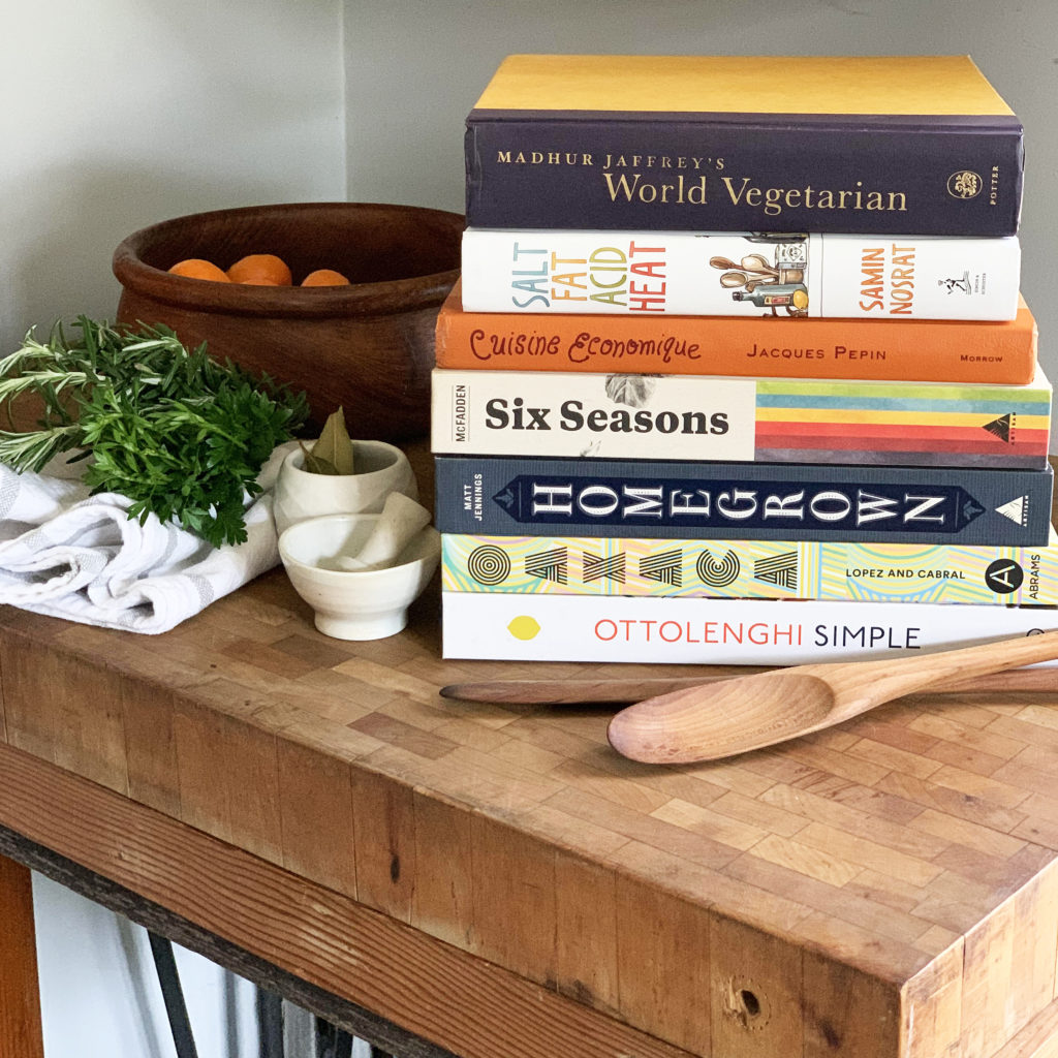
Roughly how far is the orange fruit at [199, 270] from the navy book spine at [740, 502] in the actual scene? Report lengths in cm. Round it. 39 centimeters.
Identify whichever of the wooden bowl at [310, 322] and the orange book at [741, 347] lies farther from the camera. The wooden bowl.
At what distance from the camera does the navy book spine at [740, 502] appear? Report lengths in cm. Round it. 92 centimeters.
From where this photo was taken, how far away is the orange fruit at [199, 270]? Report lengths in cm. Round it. 117 centimeters.
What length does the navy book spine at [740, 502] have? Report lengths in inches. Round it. 10 inches.
